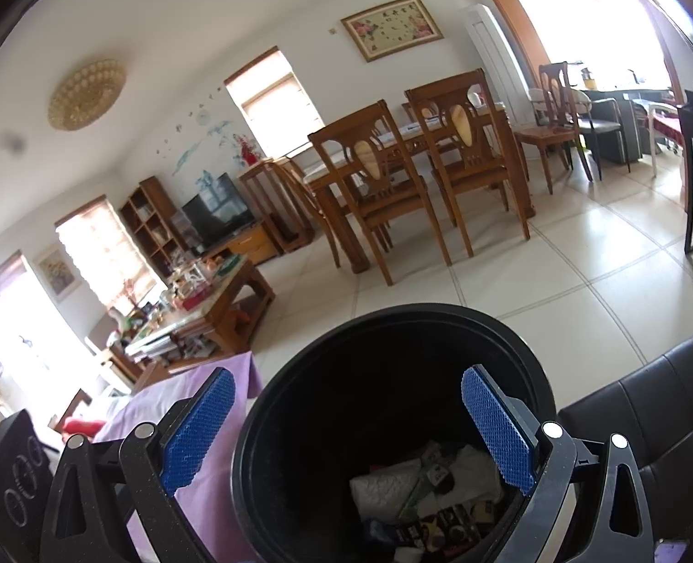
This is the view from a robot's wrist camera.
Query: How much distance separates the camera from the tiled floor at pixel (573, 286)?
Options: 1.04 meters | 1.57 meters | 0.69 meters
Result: 1.04 meters
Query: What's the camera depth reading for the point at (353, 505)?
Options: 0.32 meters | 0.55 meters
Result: 0.32 meters
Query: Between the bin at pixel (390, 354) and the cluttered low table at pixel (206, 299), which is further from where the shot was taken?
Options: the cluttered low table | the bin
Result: the cluttered low table
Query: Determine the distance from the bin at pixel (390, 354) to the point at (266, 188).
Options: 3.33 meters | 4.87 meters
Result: 3.33 meters
